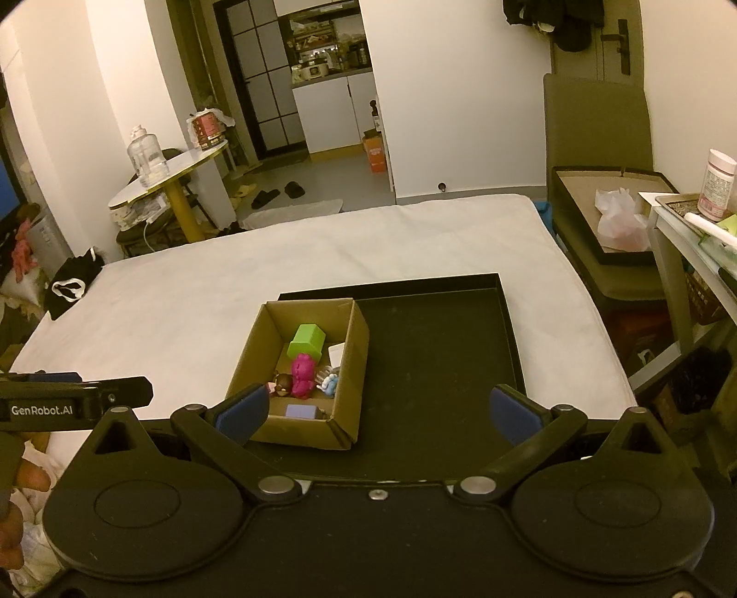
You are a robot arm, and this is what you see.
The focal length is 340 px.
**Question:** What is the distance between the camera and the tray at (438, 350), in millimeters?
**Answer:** 494 millimeters

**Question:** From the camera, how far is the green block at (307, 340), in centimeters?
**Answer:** 48.0 centimeters

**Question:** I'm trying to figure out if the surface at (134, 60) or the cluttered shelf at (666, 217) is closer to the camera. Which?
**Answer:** the cluttered shelf at (666, 217)

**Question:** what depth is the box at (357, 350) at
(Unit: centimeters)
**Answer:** 44.6 centimeters

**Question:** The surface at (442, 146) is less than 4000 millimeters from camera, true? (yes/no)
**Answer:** yes

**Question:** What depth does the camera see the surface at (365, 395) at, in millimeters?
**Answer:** 461 millimeters

